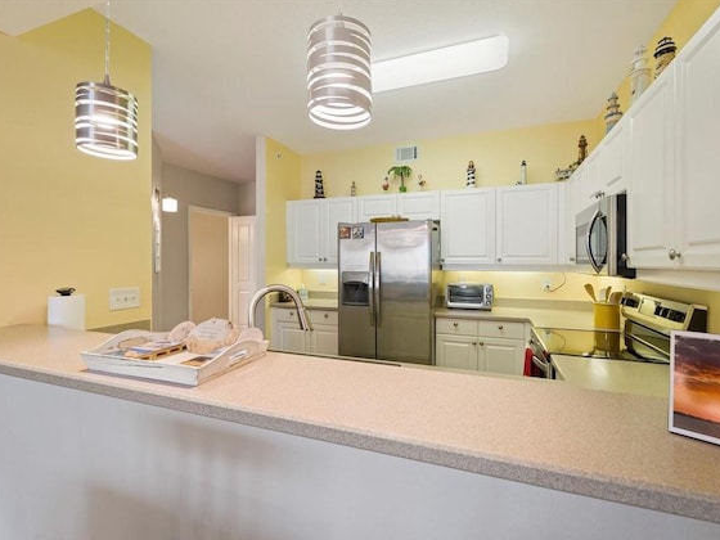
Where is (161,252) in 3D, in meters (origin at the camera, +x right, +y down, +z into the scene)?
(-2.62, -0.23, 4.45)

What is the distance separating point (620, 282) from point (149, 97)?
3630mm

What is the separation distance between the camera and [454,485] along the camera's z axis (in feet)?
2.20

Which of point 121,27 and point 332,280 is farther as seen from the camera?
point 332,280

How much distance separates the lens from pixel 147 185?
6.86ft

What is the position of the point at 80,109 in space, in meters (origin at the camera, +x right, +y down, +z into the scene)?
(-0.98, -0.56, 1.19)

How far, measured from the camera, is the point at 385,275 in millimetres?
3110

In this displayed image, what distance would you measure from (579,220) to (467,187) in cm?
136

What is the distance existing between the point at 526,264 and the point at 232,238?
4733 millimetres

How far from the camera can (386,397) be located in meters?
0.73

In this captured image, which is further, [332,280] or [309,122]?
[332,280]

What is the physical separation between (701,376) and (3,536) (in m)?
2.29

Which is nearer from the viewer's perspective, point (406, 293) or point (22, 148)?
point (22, 148)

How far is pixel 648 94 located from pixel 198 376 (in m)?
1.96

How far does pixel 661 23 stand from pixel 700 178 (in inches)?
58.2

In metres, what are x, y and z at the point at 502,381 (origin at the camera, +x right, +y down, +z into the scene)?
(0.37, 0.29, 0.83)

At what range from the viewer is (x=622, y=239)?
1551 mm

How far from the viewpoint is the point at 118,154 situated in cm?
133

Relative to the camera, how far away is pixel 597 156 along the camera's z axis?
2.05 m

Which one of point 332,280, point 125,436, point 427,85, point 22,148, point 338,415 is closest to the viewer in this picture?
point 338,415

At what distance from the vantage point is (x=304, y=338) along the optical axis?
3.59m

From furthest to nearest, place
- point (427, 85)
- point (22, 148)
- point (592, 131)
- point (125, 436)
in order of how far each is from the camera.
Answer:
point (592, 131), point (427, 85), point (22, 148), point (125, 436)

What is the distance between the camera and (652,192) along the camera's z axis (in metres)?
1.28
